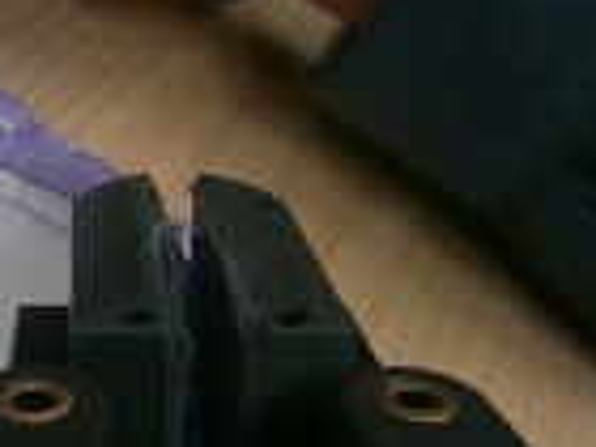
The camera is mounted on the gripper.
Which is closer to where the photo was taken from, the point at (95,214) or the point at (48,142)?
the point at (95,214)
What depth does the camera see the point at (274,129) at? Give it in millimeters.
222 mm
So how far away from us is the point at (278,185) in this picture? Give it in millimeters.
213 mm
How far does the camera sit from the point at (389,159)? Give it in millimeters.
236 mm
